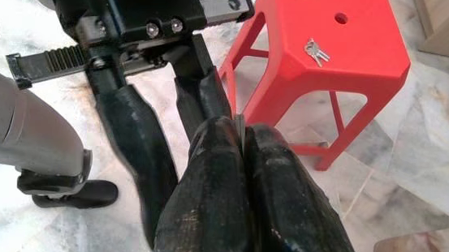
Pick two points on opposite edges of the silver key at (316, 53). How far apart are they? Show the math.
Real size ≈ 4.3 cm
Edges: (307, 43), (323, 60)
Apparent size = √((323 - 307)² + (60 - 43)²) = 23 px
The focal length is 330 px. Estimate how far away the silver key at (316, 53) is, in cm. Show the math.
Depth = focal length × real size / apparent size = 330 × 4.3 / 23 = 61.7 cm
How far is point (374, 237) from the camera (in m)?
0.87
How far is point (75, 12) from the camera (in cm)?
12.6
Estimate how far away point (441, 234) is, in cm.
59.5
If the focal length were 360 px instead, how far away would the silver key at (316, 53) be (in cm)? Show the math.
Depth = focal length × real size / apparent size = 360 × 4.3 / 23 = 67.3 cm
